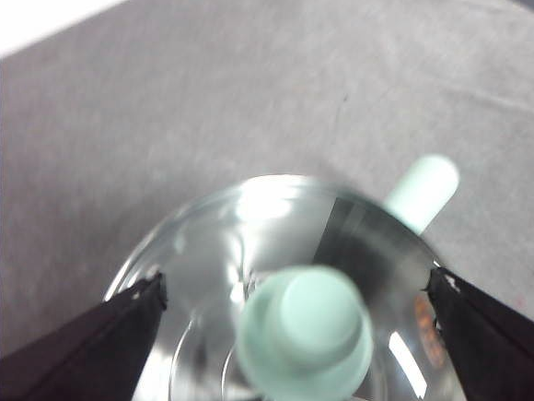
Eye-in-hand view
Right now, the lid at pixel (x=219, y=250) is 8.1 cm from the gripper tips.
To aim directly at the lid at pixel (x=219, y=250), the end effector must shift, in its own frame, down.
